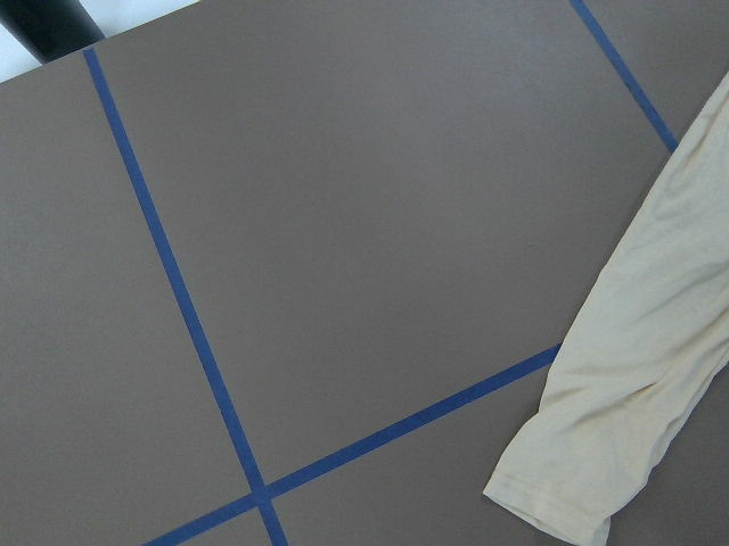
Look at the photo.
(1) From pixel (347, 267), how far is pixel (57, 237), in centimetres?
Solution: 22.7 cm.
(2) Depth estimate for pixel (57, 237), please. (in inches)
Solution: 16.2 in.
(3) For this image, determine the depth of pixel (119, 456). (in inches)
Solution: 14.7 in.
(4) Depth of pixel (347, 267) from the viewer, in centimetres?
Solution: 40.2 cm.
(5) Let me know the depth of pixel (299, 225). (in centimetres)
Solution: 41.0 cm.
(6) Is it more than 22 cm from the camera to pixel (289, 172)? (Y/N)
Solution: Y.
